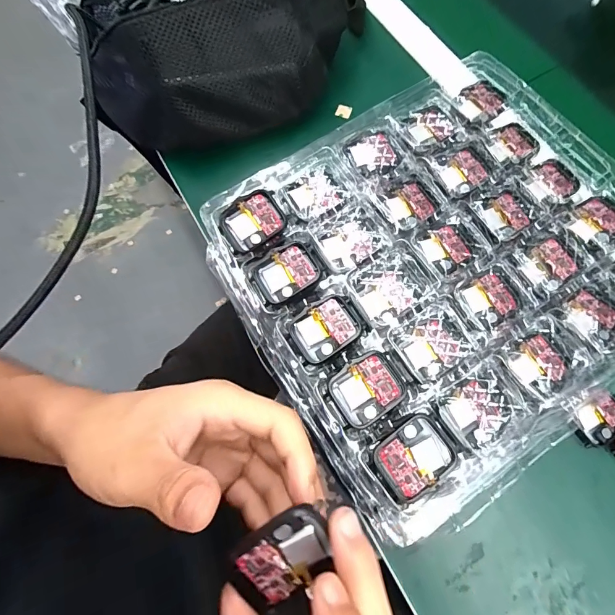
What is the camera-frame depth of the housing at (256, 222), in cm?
28.4
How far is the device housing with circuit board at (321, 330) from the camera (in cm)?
25.9
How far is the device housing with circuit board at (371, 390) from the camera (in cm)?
24.3
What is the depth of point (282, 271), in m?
0.272
